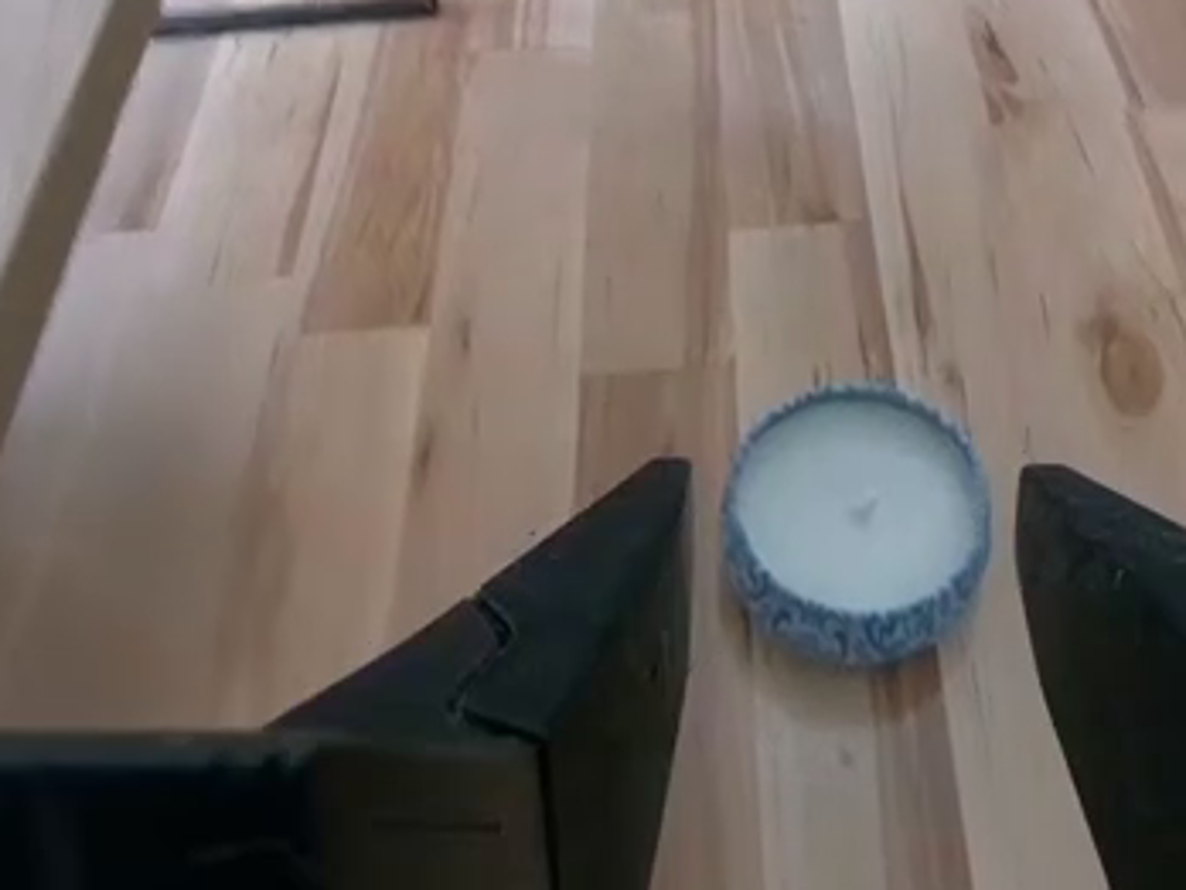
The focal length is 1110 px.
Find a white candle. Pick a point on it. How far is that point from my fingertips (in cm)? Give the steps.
Where the fingertips would meet: pixel (863, 536), depth ≈ 11.0 cm
White candle: pixel (857, 472), depth ≈ 26.3 cm
Ahead = object depth − fingertip depth = 26.3 − 11.0 = 15.3 cm
Right of the fingertips ≈ 1.3 cm
Down from the fingertips ≈ 1.2 cm
Distance = √(ahead² + right² + down²) = √(15.3² + 1.3² + 1.2²) = 15.4 cm
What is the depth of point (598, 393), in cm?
30.9
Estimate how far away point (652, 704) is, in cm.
8.3
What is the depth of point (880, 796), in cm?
24.7
